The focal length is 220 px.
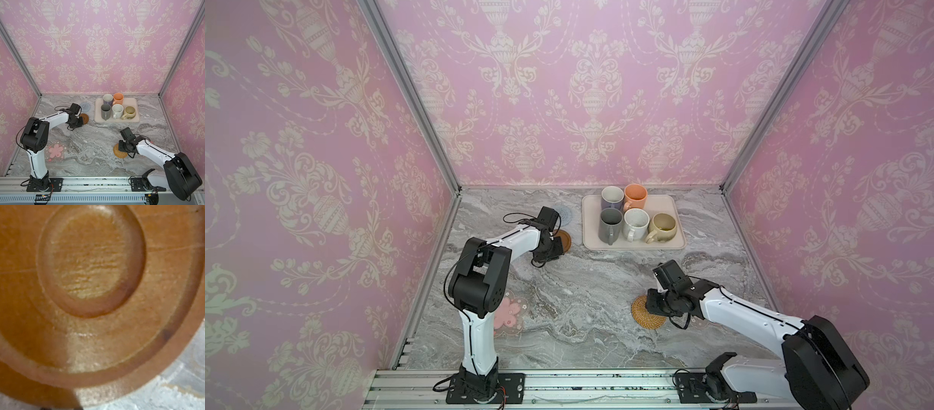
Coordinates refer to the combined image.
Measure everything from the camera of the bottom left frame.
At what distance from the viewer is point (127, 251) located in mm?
83

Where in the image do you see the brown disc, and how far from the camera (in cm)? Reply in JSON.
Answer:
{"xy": [67, 247], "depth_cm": 7.4}

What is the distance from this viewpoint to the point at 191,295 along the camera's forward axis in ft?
0.323

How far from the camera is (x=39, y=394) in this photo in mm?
82

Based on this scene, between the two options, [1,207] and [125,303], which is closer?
[1,207]

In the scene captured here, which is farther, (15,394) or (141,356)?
(141,356)

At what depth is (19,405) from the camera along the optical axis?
0.299 ft

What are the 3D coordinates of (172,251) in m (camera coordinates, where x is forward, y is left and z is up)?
(0.089, -0.026, 0.020)

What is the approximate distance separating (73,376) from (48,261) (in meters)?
0.043

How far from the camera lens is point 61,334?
81 mm

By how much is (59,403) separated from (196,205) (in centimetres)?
8.6

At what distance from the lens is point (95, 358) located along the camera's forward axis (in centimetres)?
9.0

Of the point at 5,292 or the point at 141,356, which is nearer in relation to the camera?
the point at 5,292

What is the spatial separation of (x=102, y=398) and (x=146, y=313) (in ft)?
0.122

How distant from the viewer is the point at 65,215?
71mm

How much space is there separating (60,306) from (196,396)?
3.72 inches

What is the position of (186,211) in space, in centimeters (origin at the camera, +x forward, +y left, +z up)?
(8.7, -3.0, 3.3)

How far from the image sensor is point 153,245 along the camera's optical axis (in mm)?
86
